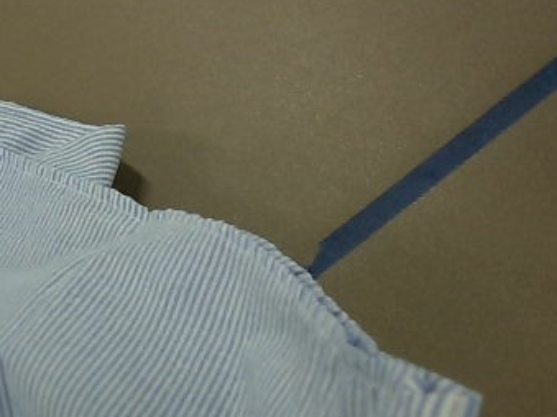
depth at point (x=107, y=153)	29.9 centimetres
point (x=534, y=401) → point (x=97, y=81) length	22.0 centimetres
point (x=97, y=110) camera depth	32.9 centimetres
point (x=181, y=25) depth value	33.9 centimetres
